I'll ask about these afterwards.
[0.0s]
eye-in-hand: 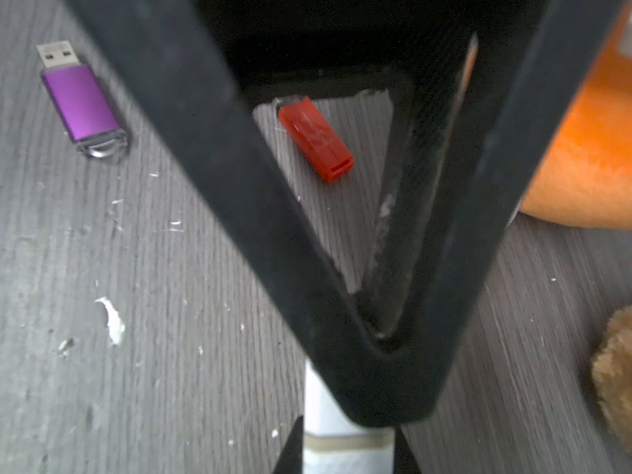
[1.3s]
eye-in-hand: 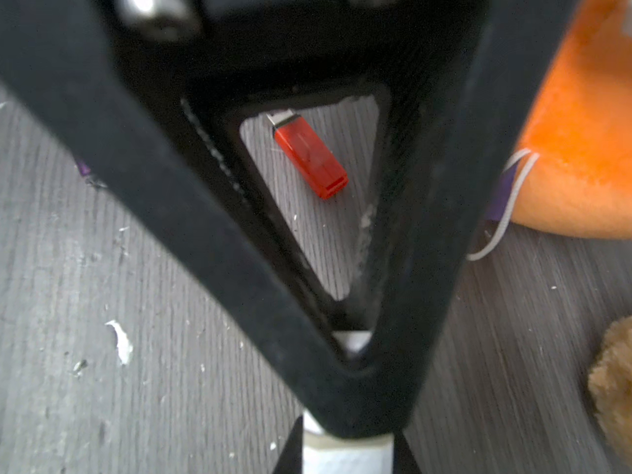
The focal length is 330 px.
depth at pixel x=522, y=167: 0.114 metres
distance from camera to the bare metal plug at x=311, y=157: 0.156 metres
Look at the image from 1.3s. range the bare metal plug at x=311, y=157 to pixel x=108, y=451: 0.127 metres
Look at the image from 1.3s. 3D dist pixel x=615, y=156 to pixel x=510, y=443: 0.111 metres
